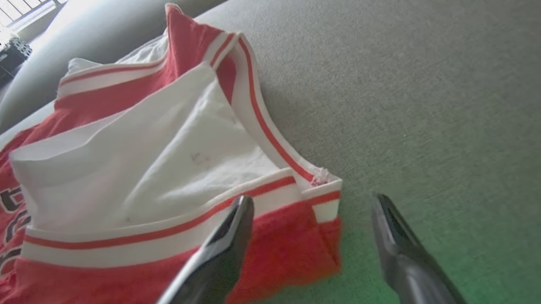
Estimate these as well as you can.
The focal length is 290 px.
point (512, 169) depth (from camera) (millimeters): 112
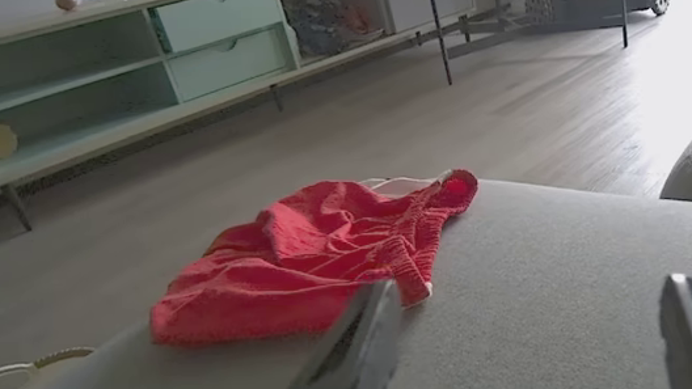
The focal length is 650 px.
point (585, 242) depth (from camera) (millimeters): 407
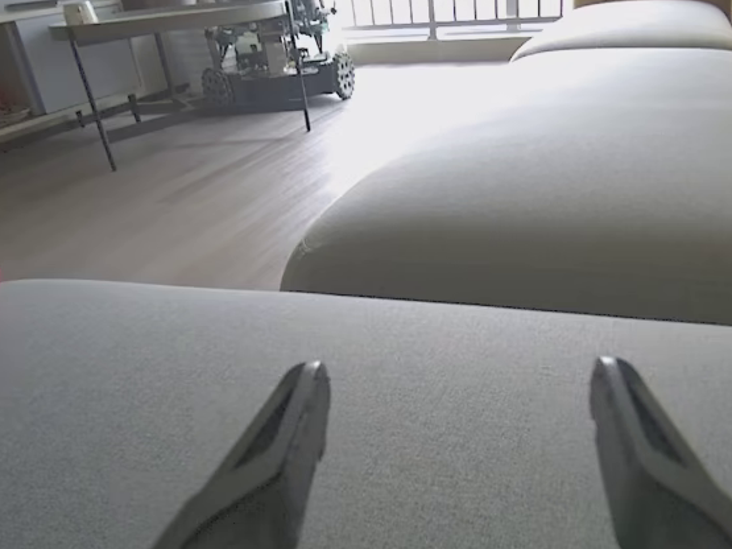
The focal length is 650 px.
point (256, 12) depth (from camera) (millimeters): 2126
